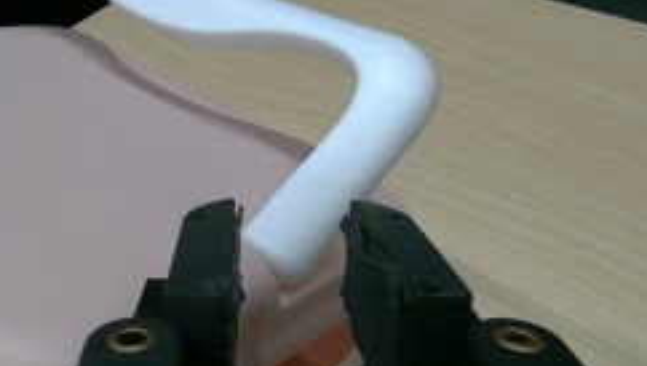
Of the point at (503,257) and the point at (172,148), the shallower in depth is the point at (172,148).
Of the point at (319,169) and the point at (581,255), the shallower in depth is the point at (319,169).
Of the point at (413,247) and the point at (290,207), the shallower in depth is the point at (413,247).
Looking through the camera, the point at (118,263) is about 5.5 inches away.
The point at (290,207) and the point at (118,263) sit about 1.8 inches from each other.
The estimated distance from the point at (172,148) to the point at (581,255) is 10.5 inches.
